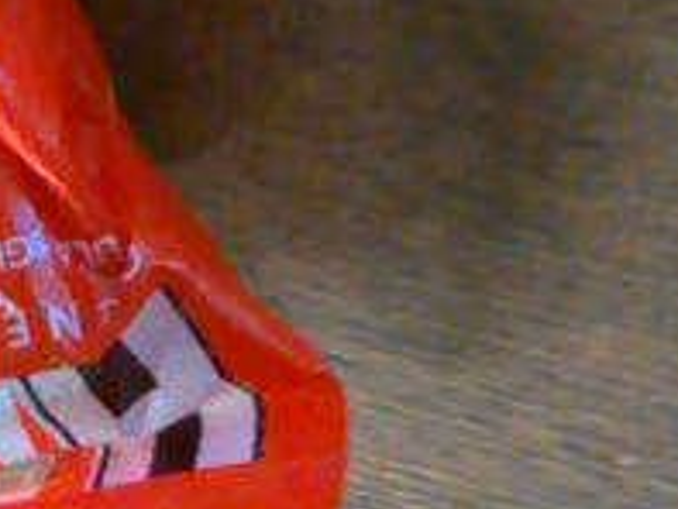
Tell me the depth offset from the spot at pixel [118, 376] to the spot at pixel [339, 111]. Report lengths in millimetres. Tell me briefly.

The spot at pixel [339, 111] sits 24 mm further back.

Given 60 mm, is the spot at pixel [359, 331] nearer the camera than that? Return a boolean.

false

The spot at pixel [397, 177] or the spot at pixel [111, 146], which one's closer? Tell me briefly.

Should be the spot at pixel [111, 146].

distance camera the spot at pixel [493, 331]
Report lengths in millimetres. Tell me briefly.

Roughly 121 mm.

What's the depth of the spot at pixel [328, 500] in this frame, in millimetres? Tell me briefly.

Close to 95 mm.

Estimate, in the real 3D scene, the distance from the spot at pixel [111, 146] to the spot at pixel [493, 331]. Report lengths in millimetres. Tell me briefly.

Around 46 mm, point to point.

